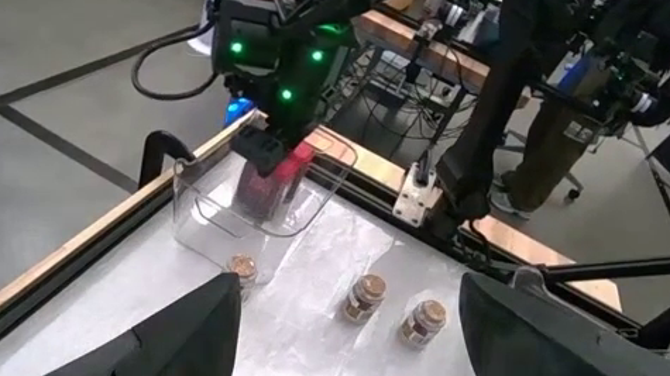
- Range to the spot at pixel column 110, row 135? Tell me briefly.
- The depth of the spot at pixel column 110, row 135 is 196.7 centimeters.
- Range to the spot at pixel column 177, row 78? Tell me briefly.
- The depth of the spot at pixel column 177, row 78 is 250.5 centimeters.
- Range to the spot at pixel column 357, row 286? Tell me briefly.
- The depth of the spot at pixel column 357, row 286 is 57.0 centimeters.
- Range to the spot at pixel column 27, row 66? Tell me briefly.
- The depth of the spot at pixel column 27, row 66 is 212.8 centimeters.
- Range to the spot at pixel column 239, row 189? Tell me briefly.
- The depth of the spot at pixel column 239, row 189 is 68.0 centimeters.
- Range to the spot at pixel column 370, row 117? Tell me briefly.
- The depth of the spot at pixel column 370, row 117 is 265.8 centimeters.
